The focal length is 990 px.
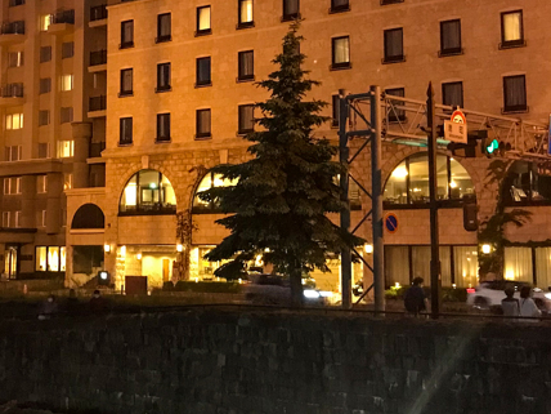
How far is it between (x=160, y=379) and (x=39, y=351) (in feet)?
17.8

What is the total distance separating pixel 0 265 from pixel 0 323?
4035 cm

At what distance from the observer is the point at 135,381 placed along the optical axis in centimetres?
2771

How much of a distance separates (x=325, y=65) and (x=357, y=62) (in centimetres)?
188

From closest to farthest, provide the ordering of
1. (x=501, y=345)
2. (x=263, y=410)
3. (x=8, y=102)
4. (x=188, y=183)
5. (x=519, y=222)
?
(x=501, y=345), (x=263, y=410), (x=519, y=222), (x=188, y=183), (x=8, y=102)

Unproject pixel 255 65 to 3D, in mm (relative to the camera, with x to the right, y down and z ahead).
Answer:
(-1087, -7791, 54100)

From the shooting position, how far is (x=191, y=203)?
55983 millimetres

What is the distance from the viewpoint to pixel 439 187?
4931 centimetres

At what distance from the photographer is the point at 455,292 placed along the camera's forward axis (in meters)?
40.0

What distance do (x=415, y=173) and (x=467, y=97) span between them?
456cm

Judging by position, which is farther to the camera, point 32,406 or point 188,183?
point 188,183

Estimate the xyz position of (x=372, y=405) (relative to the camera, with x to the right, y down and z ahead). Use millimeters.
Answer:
(2096, 4355, 23012)

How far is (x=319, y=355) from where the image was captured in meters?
24.0

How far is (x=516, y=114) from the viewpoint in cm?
4605

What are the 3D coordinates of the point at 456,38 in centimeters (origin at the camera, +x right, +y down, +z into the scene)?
(860, -811, 4797)

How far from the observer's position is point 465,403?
21473mm

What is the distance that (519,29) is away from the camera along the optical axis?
4618 centimetres

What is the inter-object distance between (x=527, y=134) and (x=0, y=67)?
48.2 metres

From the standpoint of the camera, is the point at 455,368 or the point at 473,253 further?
the point at 473,253

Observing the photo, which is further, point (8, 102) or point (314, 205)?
point (8, 102)

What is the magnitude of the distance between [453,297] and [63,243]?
34718 millimetres

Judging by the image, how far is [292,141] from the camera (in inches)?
1327

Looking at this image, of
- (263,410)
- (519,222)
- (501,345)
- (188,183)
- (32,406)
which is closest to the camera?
(501,345)
